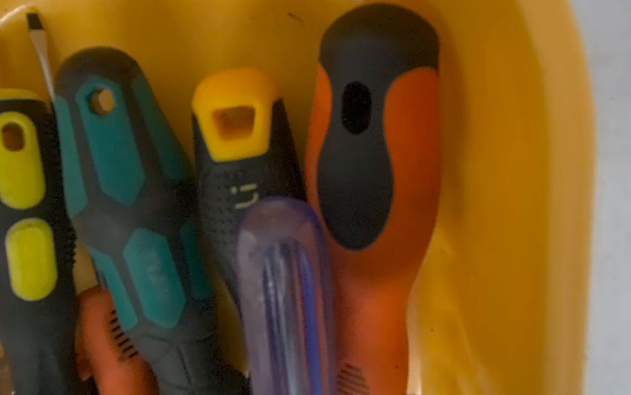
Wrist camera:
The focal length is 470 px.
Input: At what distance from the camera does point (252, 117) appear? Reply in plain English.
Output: Roughly 0.106 m from the viewpoint.
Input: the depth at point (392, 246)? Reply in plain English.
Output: 0.104 m from the camera.
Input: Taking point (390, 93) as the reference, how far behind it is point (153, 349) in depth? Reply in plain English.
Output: Depth difference is 0.029 m.
